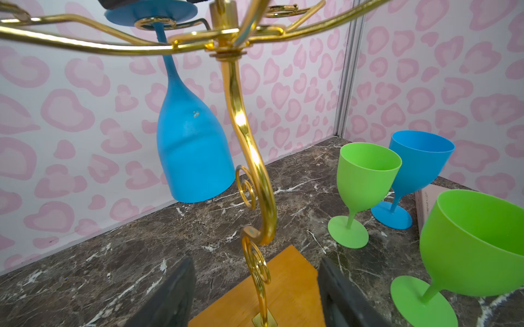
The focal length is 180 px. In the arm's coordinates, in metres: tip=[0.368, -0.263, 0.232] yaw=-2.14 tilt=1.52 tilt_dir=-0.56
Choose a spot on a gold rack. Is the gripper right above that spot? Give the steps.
Gold rack: at (224, 40)
Spot straight below the gripper: below the picture
Error right in the picture ≈ -0.006 m
Error up in the picture ≈ 0.037 m
Picture right, in the arm's axes = (cos(yaw), sin(yaw)) = (cos(-2.14), sin(-2.14)) = (-0.539, -0.842)
Picture up, in the arm's axes = (-sin(yaw), cos(yaw)) = (0.842, -0.539)
Move = error right × picture right + error up × picture up = -0.006 × (-0.539, -0.842) + 0.037 × (0.842, -0.539) = (0.034, -0.015) m
Target = tip + move = (0.368, -0.263) + (0.034, -0.015) = (0.402, -0.278) m
Distance to move = √(0.034² + (-0.015)²) = 0.037 m
Lined up (within 0.02 m)? 0.037 ≥ 0.02, so no
